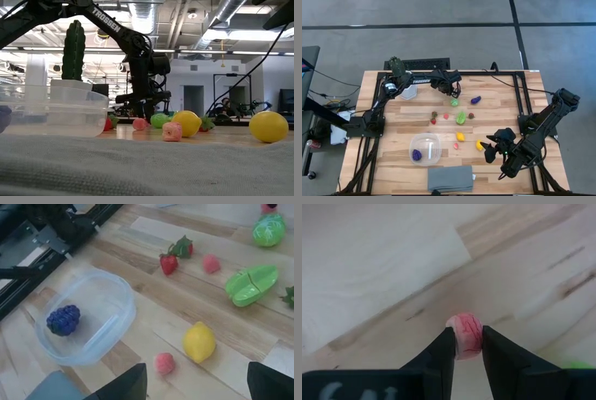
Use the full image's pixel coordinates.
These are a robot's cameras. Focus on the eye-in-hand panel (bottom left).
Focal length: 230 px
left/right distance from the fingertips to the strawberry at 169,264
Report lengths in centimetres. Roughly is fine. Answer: left: 2 centimetres
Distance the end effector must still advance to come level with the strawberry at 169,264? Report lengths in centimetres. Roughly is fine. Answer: 33 centimetres
